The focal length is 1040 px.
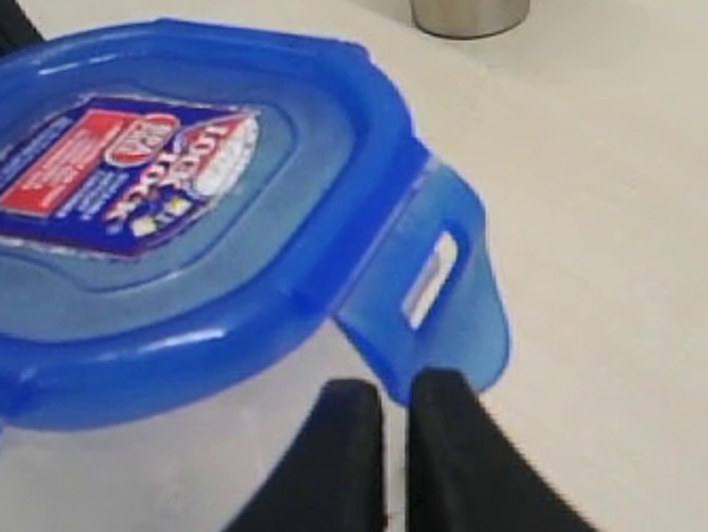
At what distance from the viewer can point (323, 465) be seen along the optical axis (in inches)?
3.67

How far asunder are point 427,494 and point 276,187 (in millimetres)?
59

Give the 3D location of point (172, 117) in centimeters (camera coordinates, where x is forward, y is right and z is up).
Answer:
(16.0, -2.8, 2.3)

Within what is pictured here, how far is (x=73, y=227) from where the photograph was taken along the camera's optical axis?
0.14m

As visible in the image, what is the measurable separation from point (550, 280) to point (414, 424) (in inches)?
11.68

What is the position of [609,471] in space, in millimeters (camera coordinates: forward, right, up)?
(323, 78, -62)

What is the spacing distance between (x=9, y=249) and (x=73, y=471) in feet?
0.10

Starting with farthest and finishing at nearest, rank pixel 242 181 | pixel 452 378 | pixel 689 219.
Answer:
pixel 689 219 > pixel 242 181 > pixel 452 378

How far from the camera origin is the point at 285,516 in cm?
8.4

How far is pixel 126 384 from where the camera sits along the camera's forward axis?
0.12 metres

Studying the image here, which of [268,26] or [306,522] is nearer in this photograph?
[306,522]

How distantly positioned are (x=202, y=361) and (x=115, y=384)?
0.40 inches

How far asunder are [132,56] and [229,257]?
63 millimetres

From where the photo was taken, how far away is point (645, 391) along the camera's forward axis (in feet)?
1.13

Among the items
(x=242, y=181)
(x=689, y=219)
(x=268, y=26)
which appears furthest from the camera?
(x=268, y=26)

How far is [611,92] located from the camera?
1.603 feet

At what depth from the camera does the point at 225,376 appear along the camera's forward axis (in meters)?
0.12

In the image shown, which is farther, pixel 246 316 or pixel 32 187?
pixel 32 187

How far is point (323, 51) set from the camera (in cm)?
16.7

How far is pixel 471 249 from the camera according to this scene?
15.7cm

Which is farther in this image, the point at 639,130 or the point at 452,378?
the point at 639,130

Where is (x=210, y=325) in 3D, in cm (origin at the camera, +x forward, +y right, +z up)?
(12.3, -1.7, -0.7)

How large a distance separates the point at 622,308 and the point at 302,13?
0.29m
